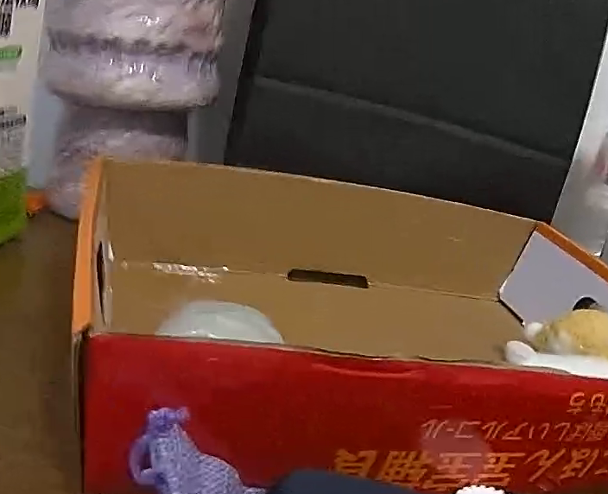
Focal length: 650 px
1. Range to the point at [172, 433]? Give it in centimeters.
18.6 cm.
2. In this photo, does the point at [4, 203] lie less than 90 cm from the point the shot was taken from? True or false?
True.
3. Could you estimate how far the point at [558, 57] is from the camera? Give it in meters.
0.456 m.
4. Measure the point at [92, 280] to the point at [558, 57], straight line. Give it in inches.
15.5 in.
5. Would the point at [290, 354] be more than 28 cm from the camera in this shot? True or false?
False.
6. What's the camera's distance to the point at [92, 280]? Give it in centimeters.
21.7 cm.
